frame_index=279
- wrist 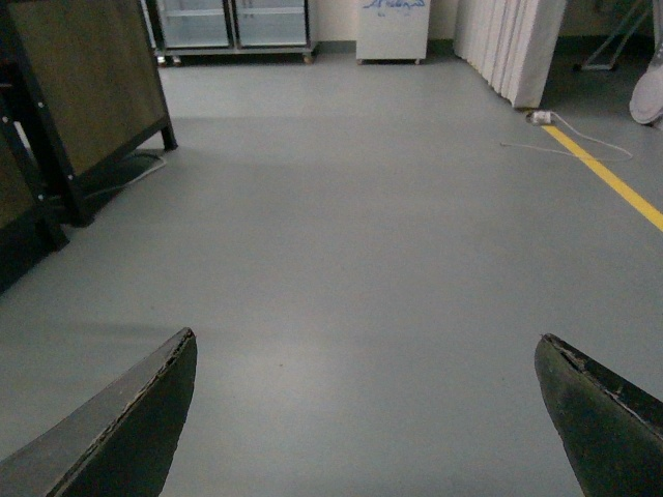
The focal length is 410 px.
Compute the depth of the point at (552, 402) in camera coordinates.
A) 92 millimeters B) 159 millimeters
A

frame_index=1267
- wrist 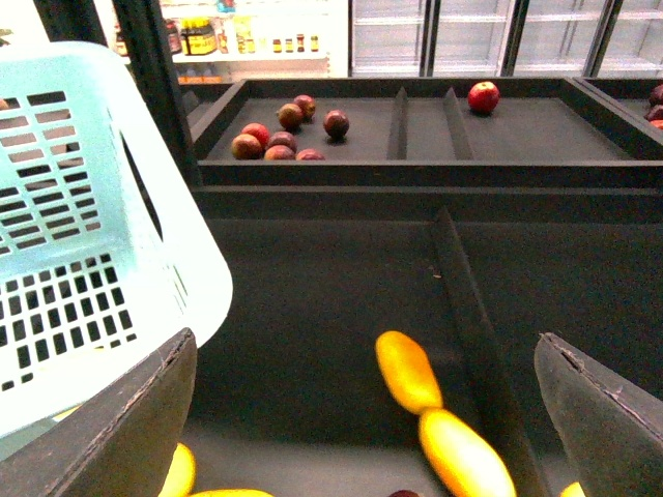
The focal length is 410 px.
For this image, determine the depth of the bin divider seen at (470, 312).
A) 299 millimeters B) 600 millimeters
B

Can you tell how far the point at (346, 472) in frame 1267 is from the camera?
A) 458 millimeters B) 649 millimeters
A

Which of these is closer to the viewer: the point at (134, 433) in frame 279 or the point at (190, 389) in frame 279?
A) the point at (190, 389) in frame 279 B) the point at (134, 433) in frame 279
B

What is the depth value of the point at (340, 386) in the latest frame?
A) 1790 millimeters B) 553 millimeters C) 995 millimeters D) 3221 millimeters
B

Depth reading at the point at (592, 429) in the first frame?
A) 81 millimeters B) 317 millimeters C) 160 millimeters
A

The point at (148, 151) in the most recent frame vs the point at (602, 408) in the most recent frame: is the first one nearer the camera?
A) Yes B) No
B

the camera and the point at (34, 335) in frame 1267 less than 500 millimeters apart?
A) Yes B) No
A

